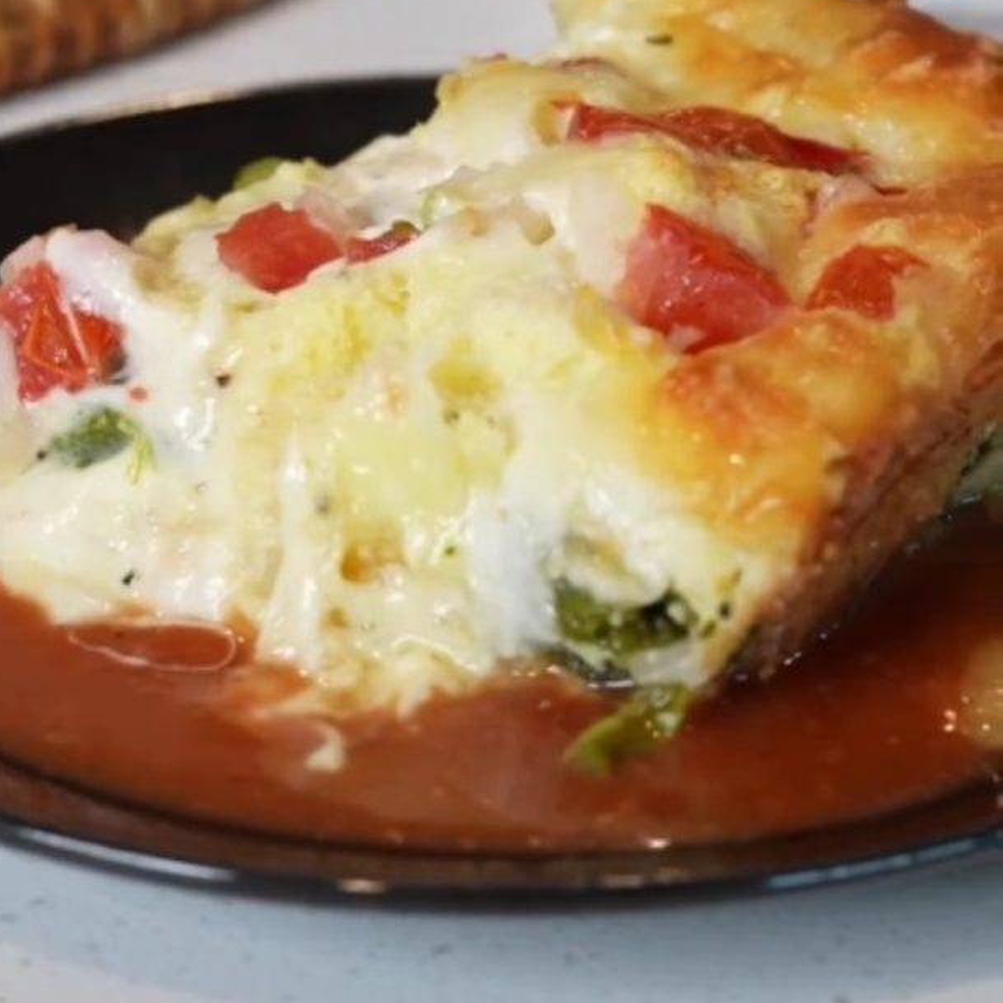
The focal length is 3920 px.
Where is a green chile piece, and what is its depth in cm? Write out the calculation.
Pixel: (617, 626)
Edge pixels: (558, 623), (692, 626)
Span in pixels = √((692 - 558)² + (626 - 623)²) = 134 px
Actual span ≈ 1.3 cm
Depth = focal length × actual span / span in pixels = 3920 × 1.3 / 134 = 38.0 cm
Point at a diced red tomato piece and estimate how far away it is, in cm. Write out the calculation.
Pixel: (717, 135)
Edge pixels: (572, 112), (861, 159)
Span in pixels = √((861 - 572)² + (159 - 112)²) = 293 px
Actual span ≈ 3.1 cm
Depth = focal length × actual span / span in pixels = 3920 × 3.1 / 293 = 41.5 cm
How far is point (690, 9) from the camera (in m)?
0.437
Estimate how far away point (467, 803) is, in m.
0.358
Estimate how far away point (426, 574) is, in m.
0.381
